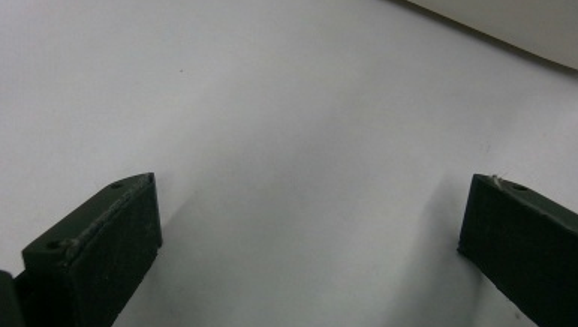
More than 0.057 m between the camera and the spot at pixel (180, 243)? Yep
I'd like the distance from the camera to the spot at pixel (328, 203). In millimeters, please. 105
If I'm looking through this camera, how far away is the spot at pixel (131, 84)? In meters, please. 0.125
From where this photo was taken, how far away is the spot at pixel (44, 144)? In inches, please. 4.3
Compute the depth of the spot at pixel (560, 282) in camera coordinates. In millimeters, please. 65
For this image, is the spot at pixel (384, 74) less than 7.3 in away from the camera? Yep
